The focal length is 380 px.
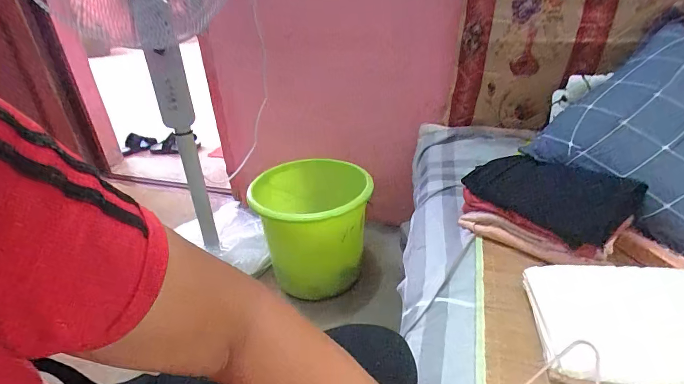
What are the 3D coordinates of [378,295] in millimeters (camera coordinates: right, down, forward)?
(114, 324, 1190)

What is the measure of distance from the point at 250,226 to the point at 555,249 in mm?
972

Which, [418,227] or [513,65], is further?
[513,65]

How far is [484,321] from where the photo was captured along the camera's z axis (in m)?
0.586

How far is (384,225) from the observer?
1342 mm

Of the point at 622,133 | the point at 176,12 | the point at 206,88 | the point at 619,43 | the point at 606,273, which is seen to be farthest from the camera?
the point at 206,88

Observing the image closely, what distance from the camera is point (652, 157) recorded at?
668 mm

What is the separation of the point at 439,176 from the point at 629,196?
39.8 centimetres

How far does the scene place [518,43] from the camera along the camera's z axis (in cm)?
102.2

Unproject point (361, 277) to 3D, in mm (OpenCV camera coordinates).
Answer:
(63, 281, 1242)

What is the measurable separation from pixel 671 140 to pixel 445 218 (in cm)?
41.4

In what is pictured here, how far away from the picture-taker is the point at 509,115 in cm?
110.8

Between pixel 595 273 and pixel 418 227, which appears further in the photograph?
pixel 418 227

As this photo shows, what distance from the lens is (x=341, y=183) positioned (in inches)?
43.77

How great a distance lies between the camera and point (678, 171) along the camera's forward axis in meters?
0.648

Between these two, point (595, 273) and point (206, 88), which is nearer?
point (595, 273)

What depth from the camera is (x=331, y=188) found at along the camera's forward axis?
112.7 cm

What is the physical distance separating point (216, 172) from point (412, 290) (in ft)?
5.153

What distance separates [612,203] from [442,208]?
30.9cm

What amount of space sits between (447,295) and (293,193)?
65.6 centimetres

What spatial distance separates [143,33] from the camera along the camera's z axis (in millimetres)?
858

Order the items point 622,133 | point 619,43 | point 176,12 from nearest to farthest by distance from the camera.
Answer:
point 622,133 → point 619,43 → point 176,12

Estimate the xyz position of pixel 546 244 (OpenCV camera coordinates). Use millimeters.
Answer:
(360, 92, 671)
